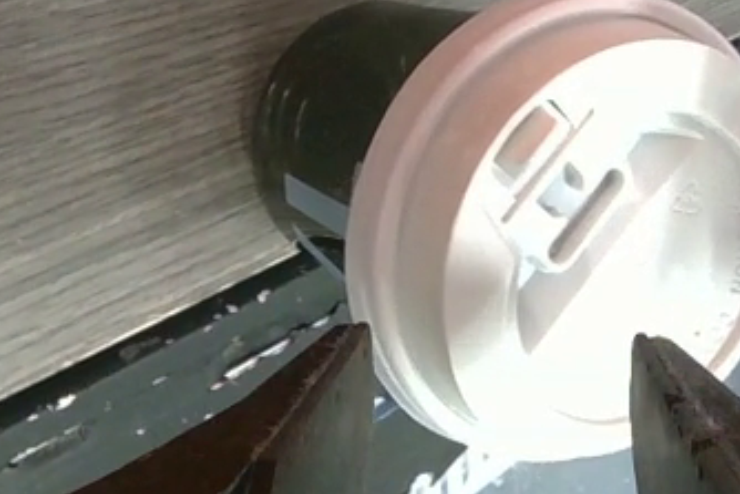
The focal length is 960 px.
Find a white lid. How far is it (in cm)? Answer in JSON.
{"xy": [570, 200], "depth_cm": 16.3}
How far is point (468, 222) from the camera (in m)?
0.146
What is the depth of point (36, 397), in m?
0.209
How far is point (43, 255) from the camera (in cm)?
19.8
